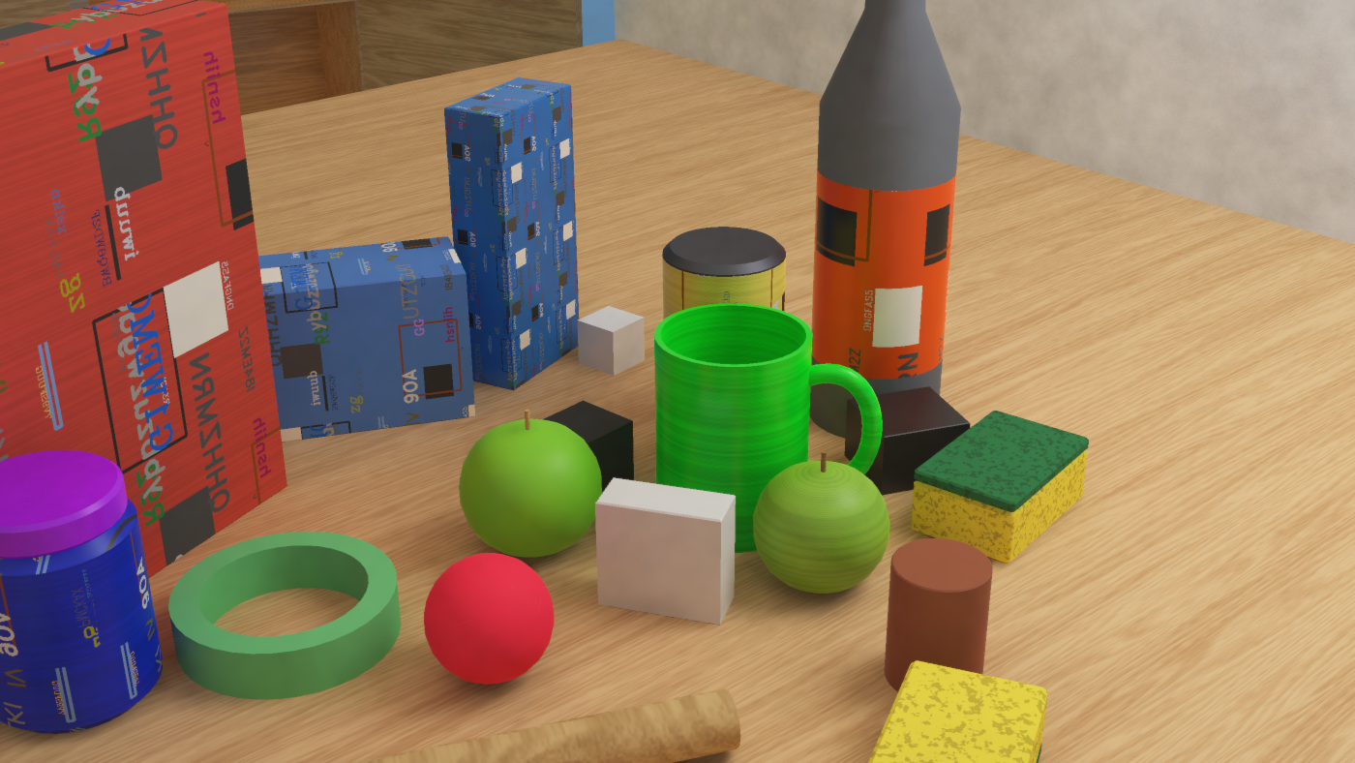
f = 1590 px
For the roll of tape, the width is ten centimetres.
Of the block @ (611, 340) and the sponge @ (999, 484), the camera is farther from the block.
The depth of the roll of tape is sixty-eight centimetres.
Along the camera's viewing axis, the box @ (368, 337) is ninety centimetres out.
